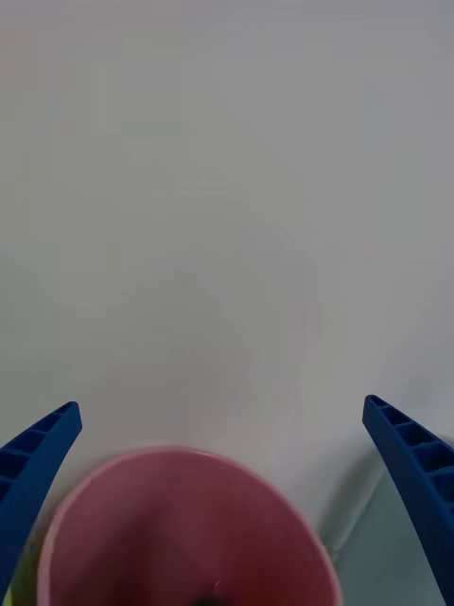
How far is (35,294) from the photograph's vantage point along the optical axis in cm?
18.8

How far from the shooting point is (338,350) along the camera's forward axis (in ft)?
1.058

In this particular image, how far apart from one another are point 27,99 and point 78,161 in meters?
0.030

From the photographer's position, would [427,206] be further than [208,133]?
Yes

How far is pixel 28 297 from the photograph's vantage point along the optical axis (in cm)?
18.8

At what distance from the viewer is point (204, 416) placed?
28.1 centimetres

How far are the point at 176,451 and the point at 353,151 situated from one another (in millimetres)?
244

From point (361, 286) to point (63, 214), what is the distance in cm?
22.7

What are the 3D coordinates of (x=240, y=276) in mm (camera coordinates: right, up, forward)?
(10, 19, 243)

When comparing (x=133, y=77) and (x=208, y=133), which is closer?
(x=133, y=77)

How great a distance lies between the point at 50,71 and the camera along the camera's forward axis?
0.156 meters

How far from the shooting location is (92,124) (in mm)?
170

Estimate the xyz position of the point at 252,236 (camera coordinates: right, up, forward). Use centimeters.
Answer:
(1.7, 4.3, 23.5)

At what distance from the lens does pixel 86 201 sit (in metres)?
0.182

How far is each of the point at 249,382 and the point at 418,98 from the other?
0.765 feet

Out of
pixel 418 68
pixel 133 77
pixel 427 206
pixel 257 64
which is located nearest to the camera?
pixel 133 77

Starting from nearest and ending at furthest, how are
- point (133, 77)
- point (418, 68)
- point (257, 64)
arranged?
point (133, 77)
point (257, 64)
point (418, 68)

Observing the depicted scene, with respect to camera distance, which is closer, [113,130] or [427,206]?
[113,130]

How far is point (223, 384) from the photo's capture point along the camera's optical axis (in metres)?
0.276

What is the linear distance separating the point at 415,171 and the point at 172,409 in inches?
9.87

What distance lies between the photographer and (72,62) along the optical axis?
15.8 centimetres

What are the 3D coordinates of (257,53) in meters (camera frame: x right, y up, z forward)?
(0.017, 0.131, 0.192)
